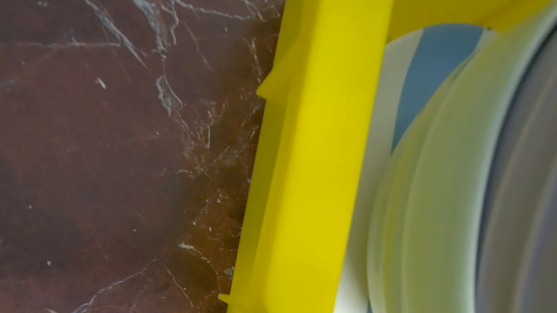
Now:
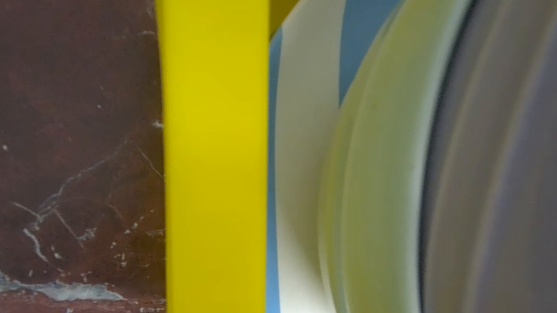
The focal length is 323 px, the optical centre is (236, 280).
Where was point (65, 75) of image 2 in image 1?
[109, 204]
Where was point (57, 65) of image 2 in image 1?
[103, 196]
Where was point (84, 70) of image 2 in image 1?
[125, 200]
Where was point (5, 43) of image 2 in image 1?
[62, 178]
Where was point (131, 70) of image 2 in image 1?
[165, 200]
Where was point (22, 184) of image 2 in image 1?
[58, 294]
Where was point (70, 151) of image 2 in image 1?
[104, 267]
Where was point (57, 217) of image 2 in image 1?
out of view
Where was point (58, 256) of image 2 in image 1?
out of view
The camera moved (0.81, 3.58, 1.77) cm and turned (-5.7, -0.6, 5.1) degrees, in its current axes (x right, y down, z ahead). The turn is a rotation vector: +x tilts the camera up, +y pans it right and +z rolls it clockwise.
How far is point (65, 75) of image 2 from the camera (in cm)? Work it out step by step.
In image 1: (109, 204)
Lens distortion: small, but non-square pixels can throw off triangulation
Depth by eye: about 13.4 cm
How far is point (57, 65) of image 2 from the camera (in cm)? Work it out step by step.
In image 1: (103, 196)
Lens distortion: small, but non-square pixels can throw off triangulation
Depth by eye: about 13.2 cm
